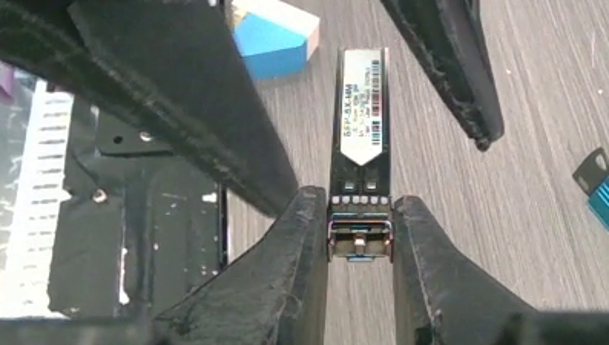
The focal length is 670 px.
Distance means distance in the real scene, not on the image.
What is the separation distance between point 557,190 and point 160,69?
37.4cm

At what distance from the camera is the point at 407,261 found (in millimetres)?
103

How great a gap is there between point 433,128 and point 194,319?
413 millimetres

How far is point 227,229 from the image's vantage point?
0.44 m

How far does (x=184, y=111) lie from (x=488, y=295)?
83 mm

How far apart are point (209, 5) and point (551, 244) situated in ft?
1.10

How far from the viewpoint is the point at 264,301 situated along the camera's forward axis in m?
0.09

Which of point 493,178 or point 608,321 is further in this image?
point 493,178

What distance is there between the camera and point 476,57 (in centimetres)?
13.4

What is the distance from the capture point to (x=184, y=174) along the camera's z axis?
458 mm

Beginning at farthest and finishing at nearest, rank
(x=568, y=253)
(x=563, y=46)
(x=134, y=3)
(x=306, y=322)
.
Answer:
(x=563, y=46) → (x=568, y=253) → (x=134, y=3) → (x=306, y=322)

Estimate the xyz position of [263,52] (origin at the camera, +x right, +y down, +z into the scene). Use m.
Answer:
(-0.028, -0.085, 0.472)

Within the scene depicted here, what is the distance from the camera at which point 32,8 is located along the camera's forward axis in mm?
121

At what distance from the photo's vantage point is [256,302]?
0.09m

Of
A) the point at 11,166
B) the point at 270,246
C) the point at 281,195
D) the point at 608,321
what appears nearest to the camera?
the point at 608,321

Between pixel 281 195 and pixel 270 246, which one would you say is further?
pixel 281 195

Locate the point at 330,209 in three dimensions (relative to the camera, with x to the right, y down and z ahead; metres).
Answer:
(0.006, 0.007, 0.136)

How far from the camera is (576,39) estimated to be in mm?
513

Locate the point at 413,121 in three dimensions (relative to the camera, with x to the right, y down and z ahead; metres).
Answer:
(0.080, -0.037, 0.478)

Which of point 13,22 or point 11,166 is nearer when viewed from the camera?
point 13,22

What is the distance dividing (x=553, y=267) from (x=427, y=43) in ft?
1.14

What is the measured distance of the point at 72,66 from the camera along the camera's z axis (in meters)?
0.13

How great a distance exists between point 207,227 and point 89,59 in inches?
12.41
